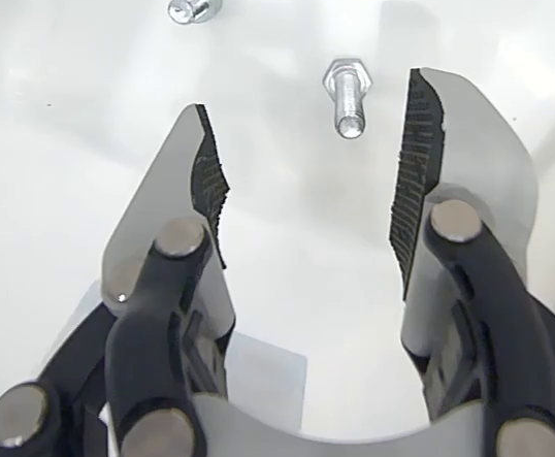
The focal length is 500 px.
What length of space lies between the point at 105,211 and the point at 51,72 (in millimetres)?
53

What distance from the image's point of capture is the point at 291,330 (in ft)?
0.715

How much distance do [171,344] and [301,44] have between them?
0.102 meters

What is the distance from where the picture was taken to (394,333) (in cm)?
21.4

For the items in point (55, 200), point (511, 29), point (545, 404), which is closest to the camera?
point (545, 404)

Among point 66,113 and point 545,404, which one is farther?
point 66,113

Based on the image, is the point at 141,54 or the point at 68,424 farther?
the point at 141,54

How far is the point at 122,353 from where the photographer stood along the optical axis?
0.252 feet

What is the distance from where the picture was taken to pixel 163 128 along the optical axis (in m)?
0.168

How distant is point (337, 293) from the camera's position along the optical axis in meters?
0.205

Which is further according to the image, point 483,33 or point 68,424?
point 483,33

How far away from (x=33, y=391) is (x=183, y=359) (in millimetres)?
21

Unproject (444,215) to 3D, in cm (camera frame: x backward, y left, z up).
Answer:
(-8.5, -2.8, 0.2)

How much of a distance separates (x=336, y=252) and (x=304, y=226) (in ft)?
0.056

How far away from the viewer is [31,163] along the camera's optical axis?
0.181m

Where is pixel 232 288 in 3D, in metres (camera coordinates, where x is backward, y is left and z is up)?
(-0.208, 0.019, -0.023)

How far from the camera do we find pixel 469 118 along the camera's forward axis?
0.095m

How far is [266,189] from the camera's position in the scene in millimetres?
179

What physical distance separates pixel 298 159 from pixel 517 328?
0.110 meters

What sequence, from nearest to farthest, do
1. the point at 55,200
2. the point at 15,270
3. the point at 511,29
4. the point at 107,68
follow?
the point at 511,29 < the point at 107,68 < the point at 55,200 < the point at 15,270

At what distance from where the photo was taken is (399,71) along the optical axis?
0.485 feet

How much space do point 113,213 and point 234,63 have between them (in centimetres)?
7.3

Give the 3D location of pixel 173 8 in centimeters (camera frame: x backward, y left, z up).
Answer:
(-12.5, 2.9, 5.6)
